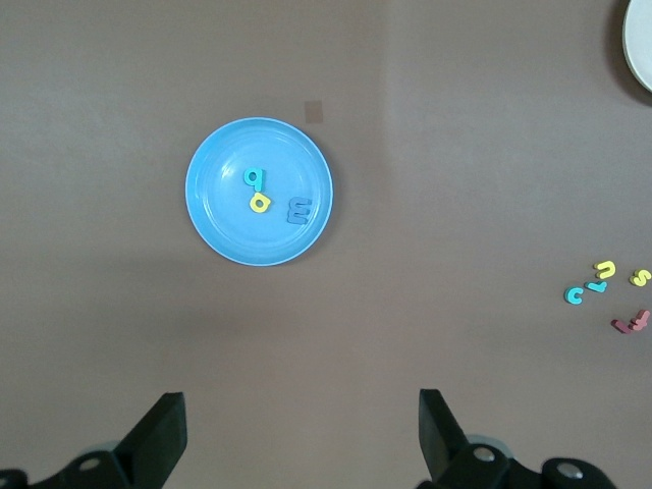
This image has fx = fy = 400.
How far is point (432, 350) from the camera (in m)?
0.589
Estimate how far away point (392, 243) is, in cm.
56.5
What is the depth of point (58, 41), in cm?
52.5
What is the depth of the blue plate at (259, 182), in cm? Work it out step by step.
Real size ≈ 19.9 cm
Edge pixels: (259, 117), (259, 265)
Apparent size = 265 − 117 = 148 px
Distance from the camera = focal length × real size / apparent size = 400 × 19.9 / 148 = 53.8 cm
